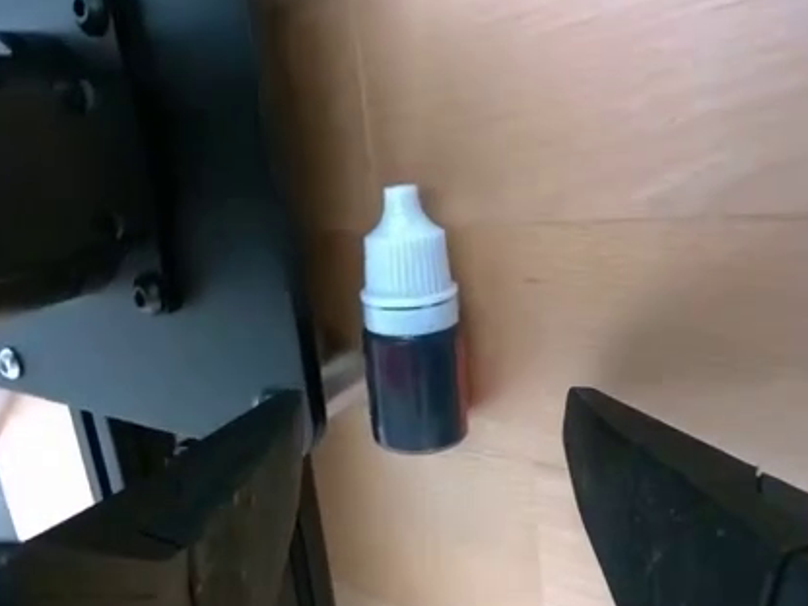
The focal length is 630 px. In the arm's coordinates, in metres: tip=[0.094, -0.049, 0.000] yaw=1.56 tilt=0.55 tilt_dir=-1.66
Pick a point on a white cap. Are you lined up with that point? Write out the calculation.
White cap: at (406, 263)
Spot straight below the gripper: (433, 400)
Offset right in the image ≈ -0.007 m
Offset up in the image ≈ 0.024 m
Image right, in the arm's axes = (cos(yaw), sin(yaw)) = (cos(1.56), sin(1.56)) = (0.011, 1.000)
Image up, in the arm's axes = (-sin(yaw), cos(yaw)) = (-1.000, 0.011)
Move = offset right × image right + offset up × image up = -0.007 × (0.011, 1.000) + 0.024 × (-1.000, 0.011) = (-0.024, -0.007) m
Goal = tip + move = (0.094, -0.049) + (-0.024, -0.007) = (0.070, -0.056) m
Length of the move = √((-0.024)² + (-0.007)²) = 0.025 m
Lined up (within 0.02 m)? 0.025 ≥ 0.02, so no
